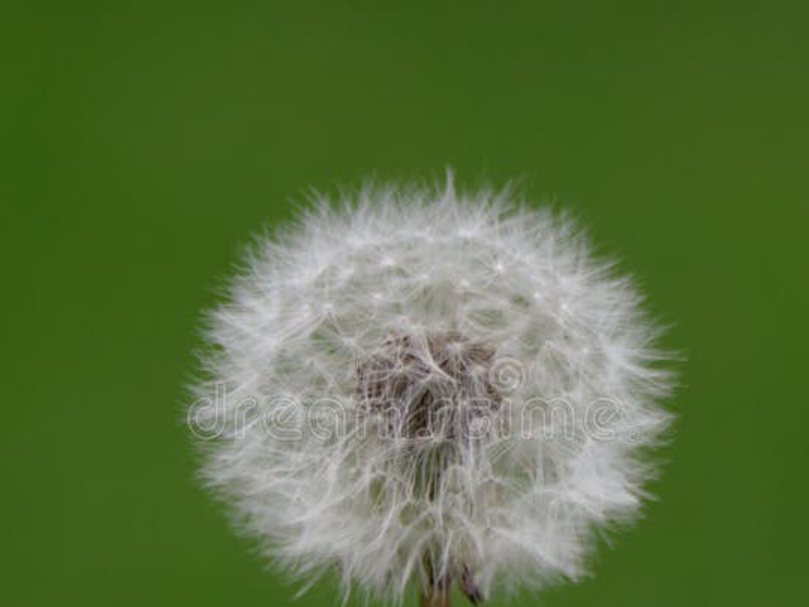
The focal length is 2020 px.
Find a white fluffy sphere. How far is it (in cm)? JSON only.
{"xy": [429, 396], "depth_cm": 18.6}
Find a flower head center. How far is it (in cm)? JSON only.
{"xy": [430, 388], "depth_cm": 18.6}
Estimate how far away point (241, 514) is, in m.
0.20
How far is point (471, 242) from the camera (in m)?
0.20
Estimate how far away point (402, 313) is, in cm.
19.4
